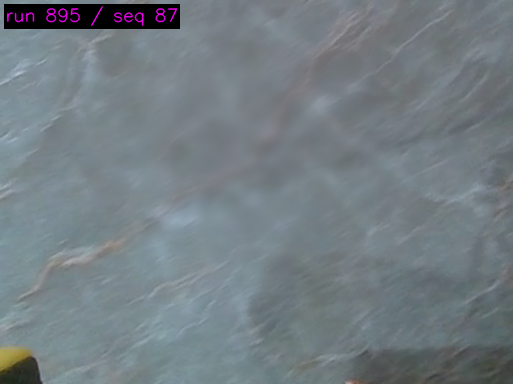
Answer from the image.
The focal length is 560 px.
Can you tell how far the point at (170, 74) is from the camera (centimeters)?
13.4

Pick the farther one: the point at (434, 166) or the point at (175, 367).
point at (175, 367)

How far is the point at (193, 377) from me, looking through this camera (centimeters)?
13.2

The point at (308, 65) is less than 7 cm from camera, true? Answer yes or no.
No.

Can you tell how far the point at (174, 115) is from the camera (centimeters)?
13.4

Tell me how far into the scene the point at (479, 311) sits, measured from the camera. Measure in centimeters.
10.2

